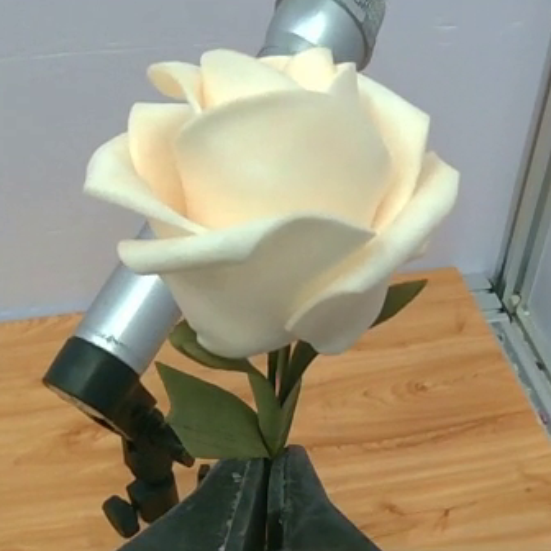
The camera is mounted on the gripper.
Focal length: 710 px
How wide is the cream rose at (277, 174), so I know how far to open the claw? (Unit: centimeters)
Looks like 4.2cm.
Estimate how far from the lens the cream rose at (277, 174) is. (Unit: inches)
3.4in or so.
